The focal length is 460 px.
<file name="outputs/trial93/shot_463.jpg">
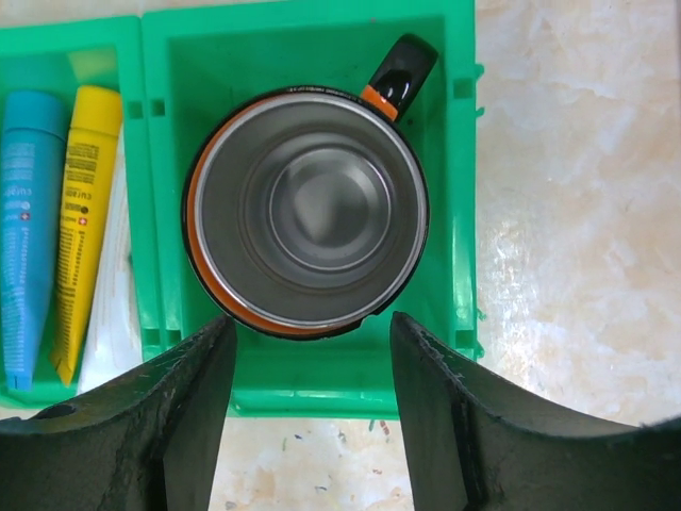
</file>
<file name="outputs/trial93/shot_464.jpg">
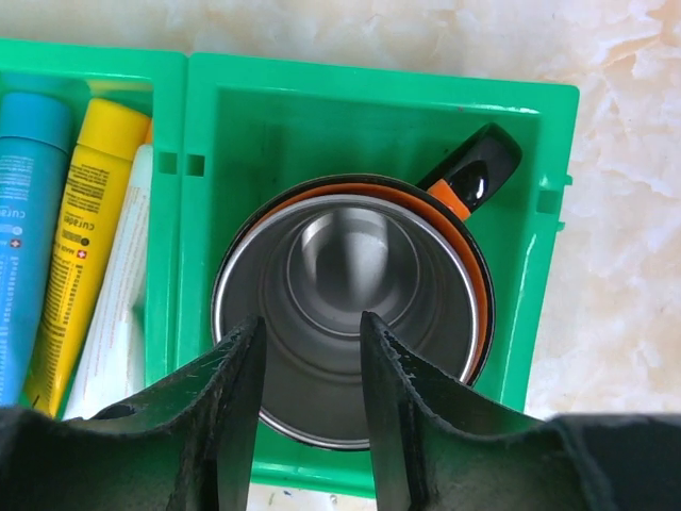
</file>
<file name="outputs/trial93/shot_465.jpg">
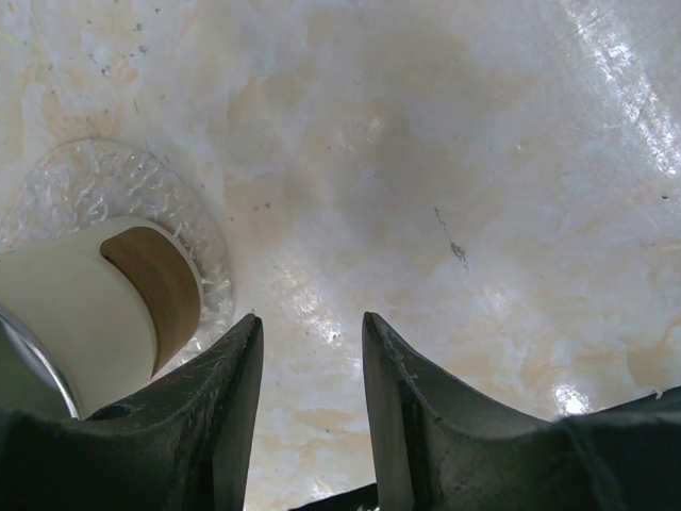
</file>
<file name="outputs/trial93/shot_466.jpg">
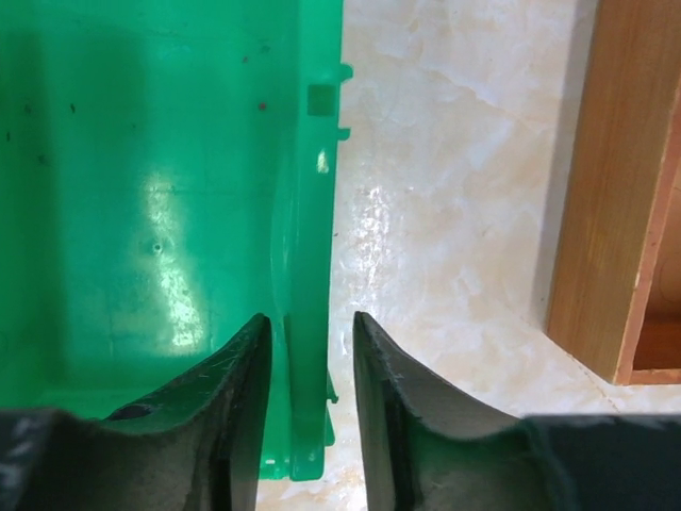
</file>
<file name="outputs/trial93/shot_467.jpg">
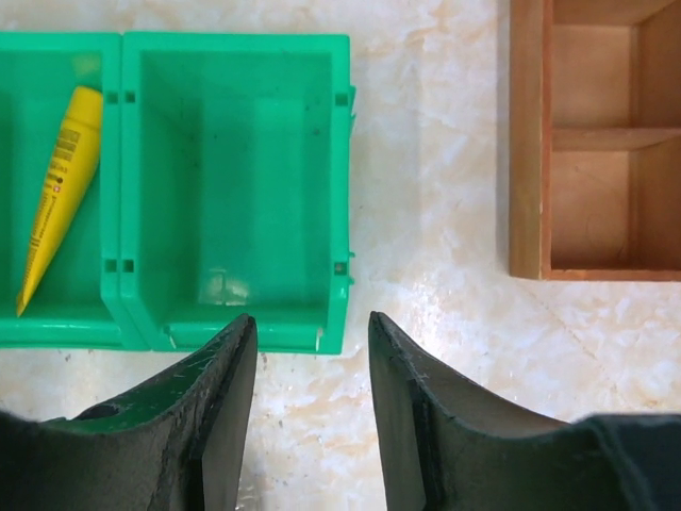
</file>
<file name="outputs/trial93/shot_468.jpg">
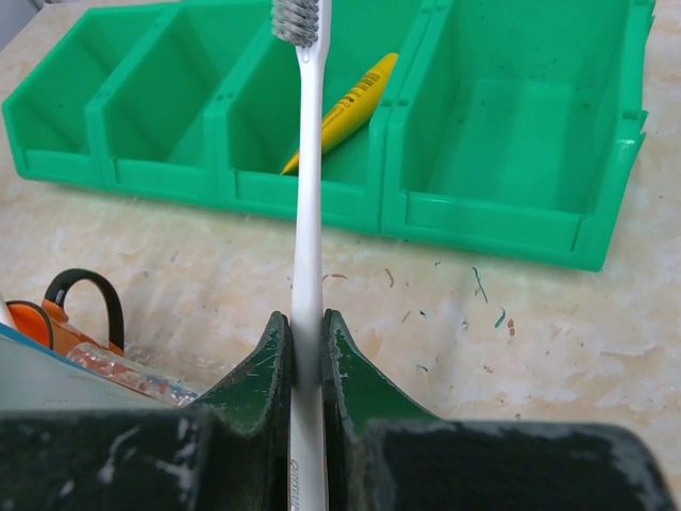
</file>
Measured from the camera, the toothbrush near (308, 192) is 0.132 metres away.
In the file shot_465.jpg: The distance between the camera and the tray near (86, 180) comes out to 0.200 metres.
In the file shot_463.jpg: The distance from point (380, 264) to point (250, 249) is 0.048 metres.
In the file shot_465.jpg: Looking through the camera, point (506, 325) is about 0.177 metres away.
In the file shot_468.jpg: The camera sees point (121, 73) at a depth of 0.364 metres.
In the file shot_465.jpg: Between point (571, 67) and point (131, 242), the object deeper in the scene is point (131, 242).
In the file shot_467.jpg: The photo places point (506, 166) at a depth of 0.324 metres.
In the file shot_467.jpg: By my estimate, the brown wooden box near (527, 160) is 0.295 metres from the camera.
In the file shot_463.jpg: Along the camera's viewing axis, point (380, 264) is 0.166 metres out.
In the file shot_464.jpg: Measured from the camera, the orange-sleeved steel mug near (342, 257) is 0.165 metres away.
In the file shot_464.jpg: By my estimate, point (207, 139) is 0.145 metres from the camera.
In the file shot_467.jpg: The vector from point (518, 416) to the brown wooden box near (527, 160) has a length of 0.255 metres.
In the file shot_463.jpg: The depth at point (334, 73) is 0.203 metres.
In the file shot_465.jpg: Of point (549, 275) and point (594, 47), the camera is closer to point (594, 47).
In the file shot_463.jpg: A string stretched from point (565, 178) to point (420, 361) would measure 0.171 metres.
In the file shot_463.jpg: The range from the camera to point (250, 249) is 0.170 metres.
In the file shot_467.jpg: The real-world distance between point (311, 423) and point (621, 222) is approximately 0.257 metres.
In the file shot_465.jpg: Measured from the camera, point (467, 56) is 0.146 metres away.
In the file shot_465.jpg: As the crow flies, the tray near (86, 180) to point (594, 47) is 0.200 metres.
